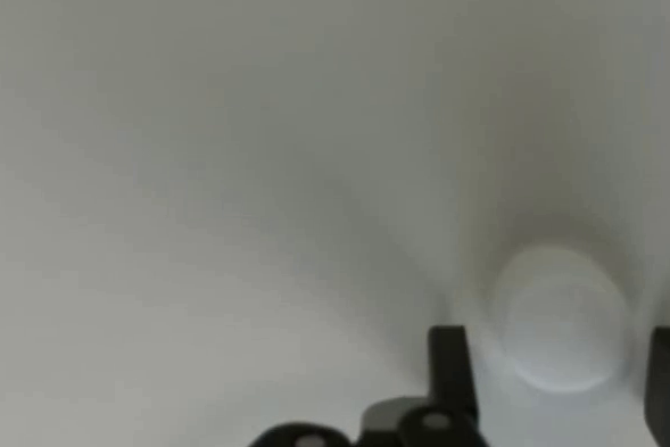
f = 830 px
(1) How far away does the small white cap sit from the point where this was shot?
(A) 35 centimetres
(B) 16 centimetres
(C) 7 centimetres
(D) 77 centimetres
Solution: B
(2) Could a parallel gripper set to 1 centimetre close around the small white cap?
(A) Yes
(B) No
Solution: B
